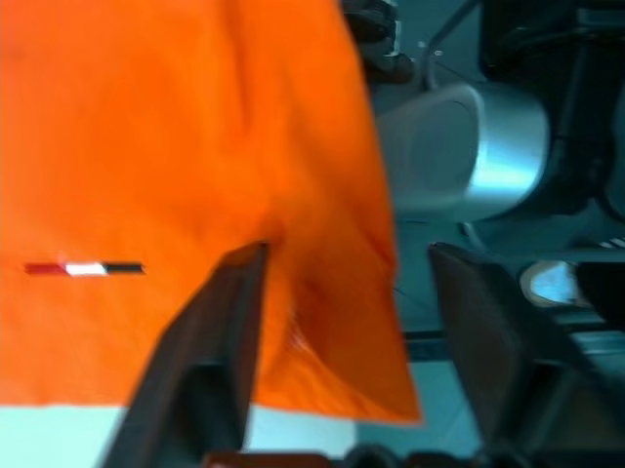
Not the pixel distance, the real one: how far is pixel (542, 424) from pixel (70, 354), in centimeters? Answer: Roughly 13.5 centimeters
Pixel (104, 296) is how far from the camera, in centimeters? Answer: Roughly 11.9 centimeters
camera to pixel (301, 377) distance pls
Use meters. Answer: Roughly 0.109 meters
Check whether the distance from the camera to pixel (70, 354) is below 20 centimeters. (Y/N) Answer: Y
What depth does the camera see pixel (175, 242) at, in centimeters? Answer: Roughly 10.9 centimeters
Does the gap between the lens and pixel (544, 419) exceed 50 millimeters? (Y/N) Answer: Y
